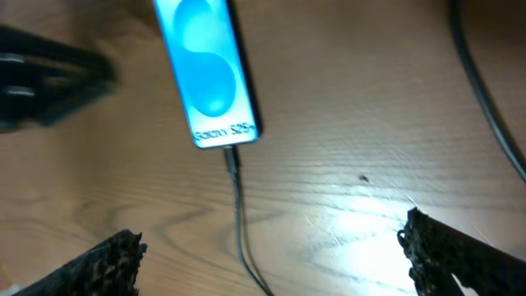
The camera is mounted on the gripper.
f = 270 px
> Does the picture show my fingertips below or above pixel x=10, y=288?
above
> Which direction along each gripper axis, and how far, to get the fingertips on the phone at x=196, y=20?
left by 2.1 inches / up by 2.9 inches / forward by 6.7 inches
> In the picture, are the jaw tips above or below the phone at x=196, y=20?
below
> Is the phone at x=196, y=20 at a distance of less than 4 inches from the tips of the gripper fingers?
nope
